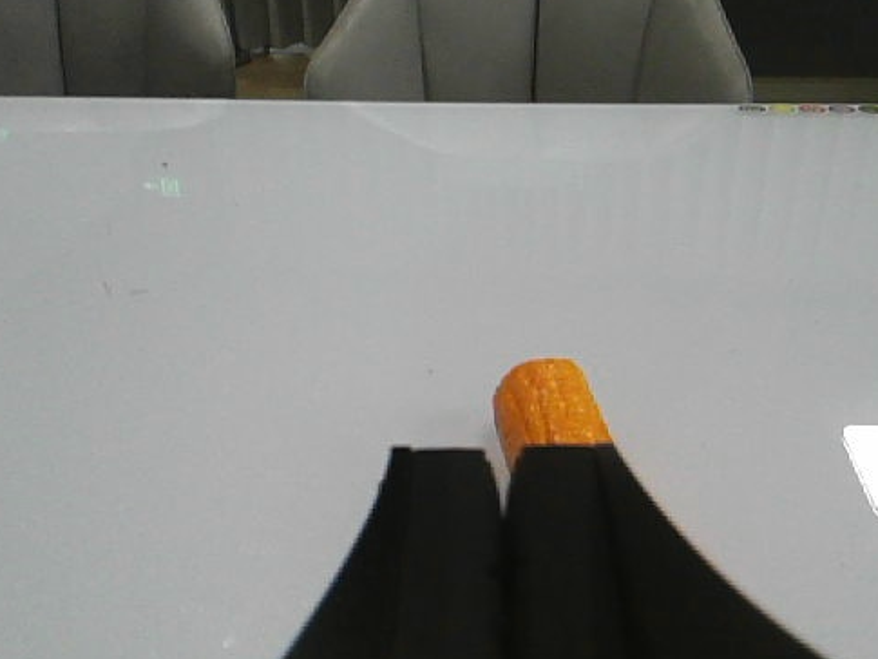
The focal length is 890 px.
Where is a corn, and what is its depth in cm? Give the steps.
Position in the image: (542, 402)
Endpoints: (496, 420), (593, 395)
Size in the image = √((593 − 496)² + (420 − 395)²) = 100 px
Physical size ≈ 4.3 cm
Distance from the camera = focal length × physical size ÷ size in the image = 890 × 4.3 ÷ 100 = 38.3 cm
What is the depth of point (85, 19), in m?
1.13
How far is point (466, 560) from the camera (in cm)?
9.2
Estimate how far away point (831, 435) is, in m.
0.41
